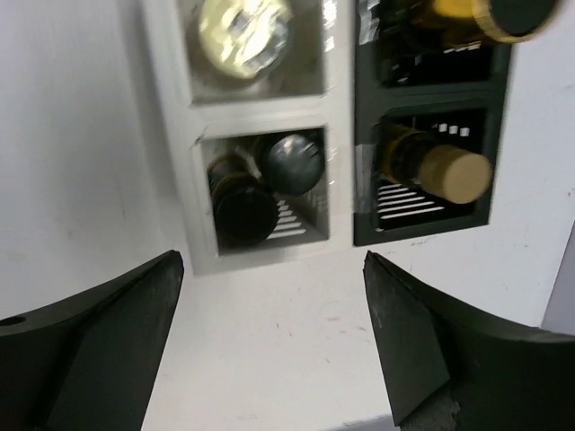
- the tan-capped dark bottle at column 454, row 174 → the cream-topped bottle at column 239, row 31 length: 13.2 cm
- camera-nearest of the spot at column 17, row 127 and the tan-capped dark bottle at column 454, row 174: the tan-capped dark bottle at column 454, row 174
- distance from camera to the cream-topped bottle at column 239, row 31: 17.5 cm
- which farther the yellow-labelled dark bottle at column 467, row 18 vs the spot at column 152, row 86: the spot at column 152, row 86
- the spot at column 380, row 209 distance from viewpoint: 24.6 cm
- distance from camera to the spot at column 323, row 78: 19.7 cm
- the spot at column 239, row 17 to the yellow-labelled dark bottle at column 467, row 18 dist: 10.4 cm
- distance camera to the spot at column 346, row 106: 20.4 cm
